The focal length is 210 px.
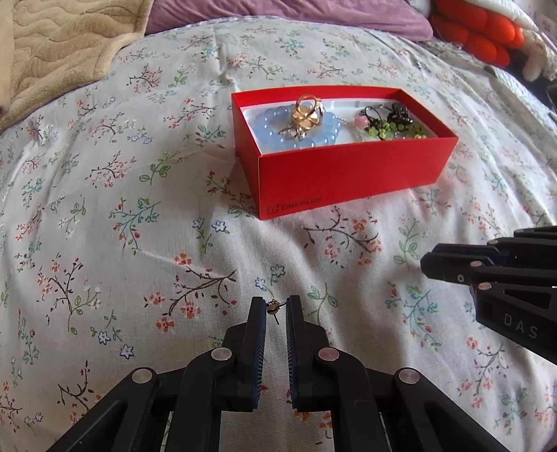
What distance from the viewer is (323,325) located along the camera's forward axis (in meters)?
0.145

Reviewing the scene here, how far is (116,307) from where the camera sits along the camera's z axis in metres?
0.138

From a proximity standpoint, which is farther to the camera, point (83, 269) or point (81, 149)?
point (81, 149)

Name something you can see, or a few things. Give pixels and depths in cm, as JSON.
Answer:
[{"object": "small gold stud earring", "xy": [272, 306], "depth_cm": 14.9}, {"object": "floral bedspread", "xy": [104, 209], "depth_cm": 17.9}]

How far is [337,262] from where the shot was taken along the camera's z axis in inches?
6.68

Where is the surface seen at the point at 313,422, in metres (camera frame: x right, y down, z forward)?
(0.019, 0.102, 0.111)

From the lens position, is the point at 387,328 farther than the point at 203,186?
No

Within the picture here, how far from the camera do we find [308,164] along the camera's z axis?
0.155 meters

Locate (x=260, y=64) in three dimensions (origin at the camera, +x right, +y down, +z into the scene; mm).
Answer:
(-26, -244, 309)

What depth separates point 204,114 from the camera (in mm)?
247

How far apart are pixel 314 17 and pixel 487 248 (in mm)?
652

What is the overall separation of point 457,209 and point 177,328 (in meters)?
0.248

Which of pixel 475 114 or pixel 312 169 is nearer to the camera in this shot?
pixel 312 169

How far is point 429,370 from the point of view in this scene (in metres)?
0.124

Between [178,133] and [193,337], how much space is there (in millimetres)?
195

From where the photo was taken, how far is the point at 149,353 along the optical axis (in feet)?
0.412

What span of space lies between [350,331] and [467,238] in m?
0.139

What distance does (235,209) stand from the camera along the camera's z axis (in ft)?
0.598
